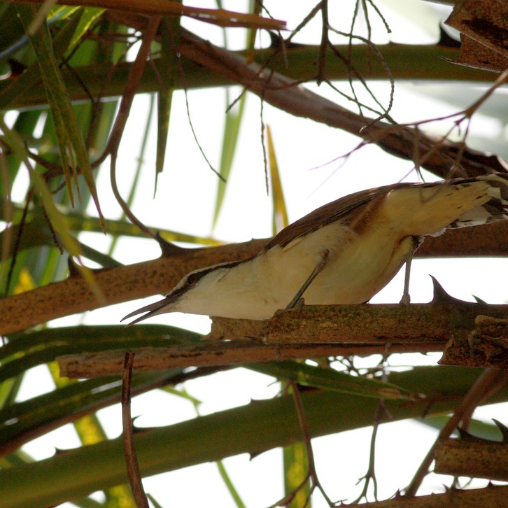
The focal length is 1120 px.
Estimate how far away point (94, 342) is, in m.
0.47
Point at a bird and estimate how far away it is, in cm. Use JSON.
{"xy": [350, 247], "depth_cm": 46.3}
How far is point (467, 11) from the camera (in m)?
0.33
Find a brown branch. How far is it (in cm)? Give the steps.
Location: (220, 354)
Edge pixels: (59, 364), (442, 344)
Size in pixels = √((442 − 59)² + (364 − 344)²) = 384 px
Physical size ≈ 13.9 cm
Depth = focal length × physical size ÷ size in pixels = 1120 × 13.9 ÷ 384 = 40.5 cm
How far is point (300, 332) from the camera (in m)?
0.35
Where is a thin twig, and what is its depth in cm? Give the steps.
Location: (124, 117)
Edge pixels: (130, 221), (150, 17)
Size in pixels = √((150 − 130)² + (221 − 17)²) = 205 px
Physical size ≈ 7.8 cm
Depth = focal length × physical size ÷ size in pixels = 1120 × 7.8 ÷ 205 = 42.6 cm
